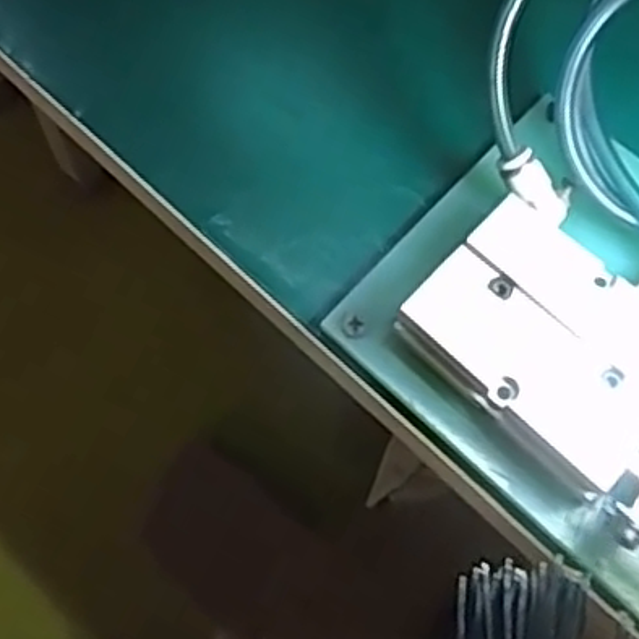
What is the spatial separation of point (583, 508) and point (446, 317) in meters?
0.066

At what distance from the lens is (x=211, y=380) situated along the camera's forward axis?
975 mm

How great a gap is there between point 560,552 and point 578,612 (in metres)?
0.016

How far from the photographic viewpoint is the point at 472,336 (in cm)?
28.2

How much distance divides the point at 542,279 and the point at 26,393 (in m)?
0.778

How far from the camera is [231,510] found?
99.4 cm

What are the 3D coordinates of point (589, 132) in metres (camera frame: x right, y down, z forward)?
(0.088, -0.061, 0.304)

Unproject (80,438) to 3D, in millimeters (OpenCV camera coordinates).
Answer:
(-239, 113, 972)

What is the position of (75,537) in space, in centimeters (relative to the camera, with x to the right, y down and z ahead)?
(-24.3, 21.0, 98.6)

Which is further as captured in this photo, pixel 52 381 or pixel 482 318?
pixel 52 381

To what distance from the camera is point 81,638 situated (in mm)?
991

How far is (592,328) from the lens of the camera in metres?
0.286

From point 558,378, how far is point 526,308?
22 mm

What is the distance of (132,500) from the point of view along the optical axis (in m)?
0.976

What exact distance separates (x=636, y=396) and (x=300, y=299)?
0.104 m

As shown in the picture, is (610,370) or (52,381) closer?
(610,370)

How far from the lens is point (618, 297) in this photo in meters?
0.289

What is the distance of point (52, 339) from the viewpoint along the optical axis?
3.171 feet

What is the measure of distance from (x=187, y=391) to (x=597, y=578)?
723 mm

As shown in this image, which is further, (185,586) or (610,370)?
(185,586)

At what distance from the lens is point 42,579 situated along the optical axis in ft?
3.289
